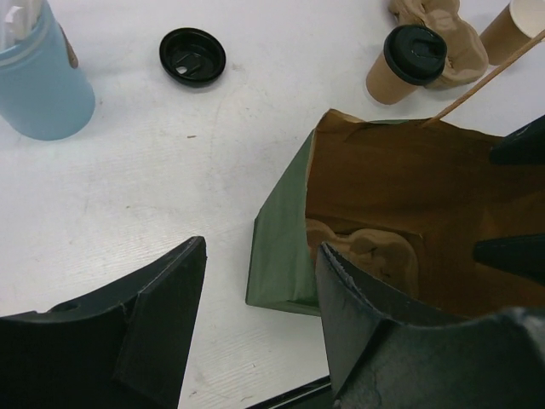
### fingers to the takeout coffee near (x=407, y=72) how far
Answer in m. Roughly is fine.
About 0.39 m

